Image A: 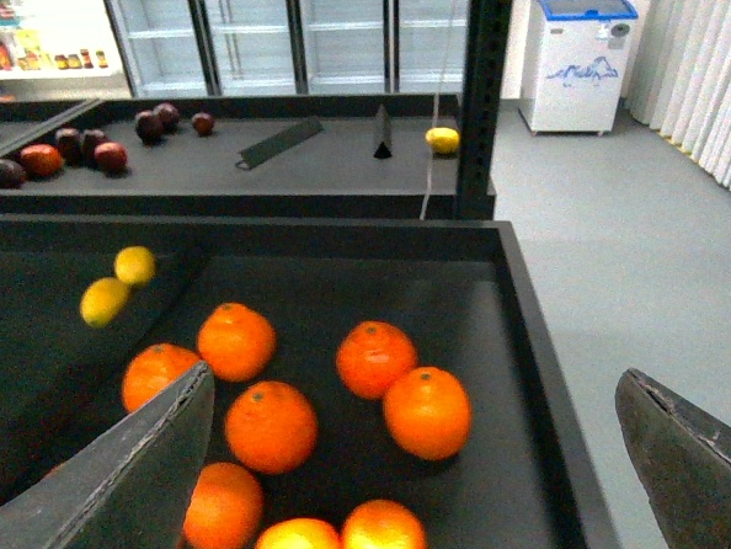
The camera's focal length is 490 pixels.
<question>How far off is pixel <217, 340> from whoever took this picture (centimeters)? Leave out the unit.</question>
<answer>62.0</answer>
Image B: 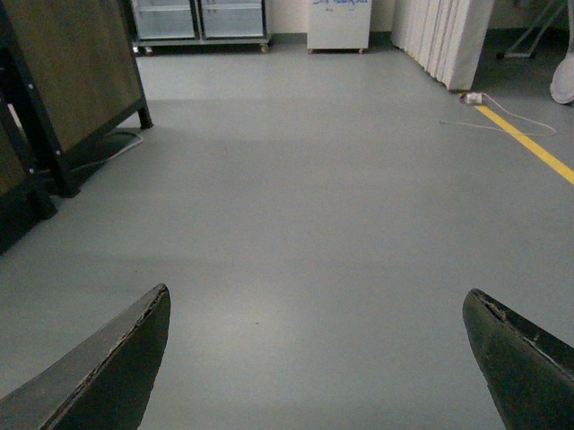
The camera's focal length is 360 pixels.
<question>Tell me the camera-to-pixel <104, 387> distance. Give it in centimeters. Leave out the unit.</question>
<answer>6.9</answer>
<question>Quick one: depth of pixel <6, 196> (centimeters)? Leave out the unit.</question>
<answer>96.7</answer>
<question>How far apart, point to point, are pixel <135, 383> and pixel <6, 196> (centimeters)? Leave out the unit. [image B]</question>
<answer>115.4</answer>
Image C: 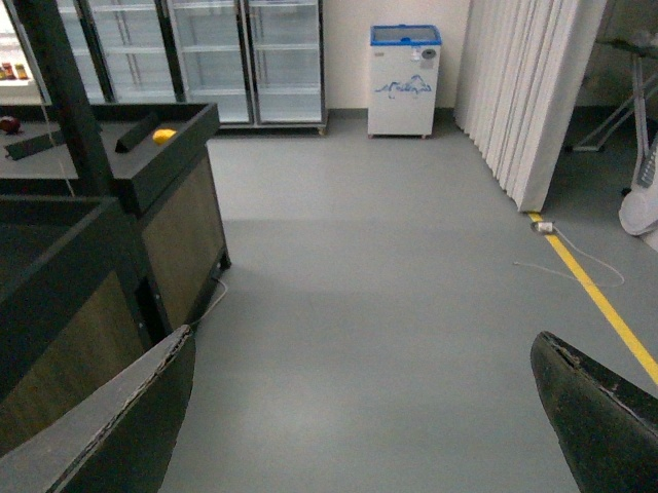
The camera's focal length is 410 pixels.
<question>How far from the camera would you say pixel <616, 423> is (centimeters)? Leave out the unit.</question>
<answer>7.4</answer>
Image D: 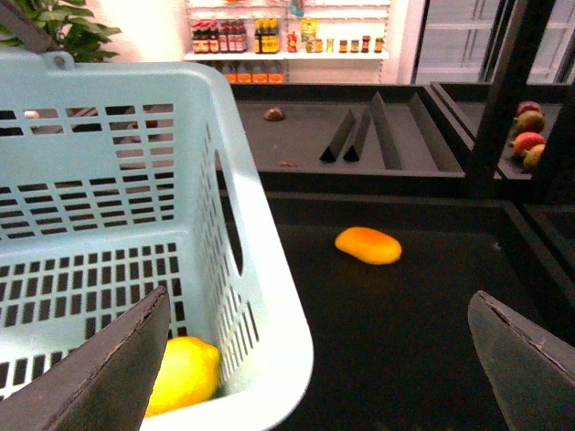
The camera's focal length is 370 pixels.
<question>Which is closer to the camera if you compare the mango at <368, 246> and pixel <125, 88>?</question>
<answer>pixel <125, 88></answer>
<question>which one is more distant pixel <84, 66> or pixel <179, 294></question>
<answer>pixel <179, 294></answer>
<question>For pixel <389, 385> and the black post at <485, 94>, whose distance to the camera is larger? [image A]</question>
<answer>black post at <485, 94></answer>
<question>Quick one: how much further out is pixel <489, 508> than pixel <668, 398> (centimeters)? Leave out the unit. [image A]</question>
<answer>40.3</answer>
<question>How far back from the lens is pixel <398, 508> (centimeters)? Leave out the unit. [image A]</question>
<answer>44.7</answer>
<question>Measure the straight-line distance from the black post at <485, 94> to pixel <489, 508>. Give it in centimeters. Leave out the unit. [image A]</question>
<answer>61.9</answer>
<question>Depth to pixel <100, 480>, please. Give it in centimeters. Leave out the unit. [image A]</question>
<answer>6.8</answer>
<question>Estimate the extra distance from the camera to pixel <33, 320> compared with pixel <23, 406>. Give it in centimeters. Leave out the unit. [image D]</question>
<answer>28.8</answer>
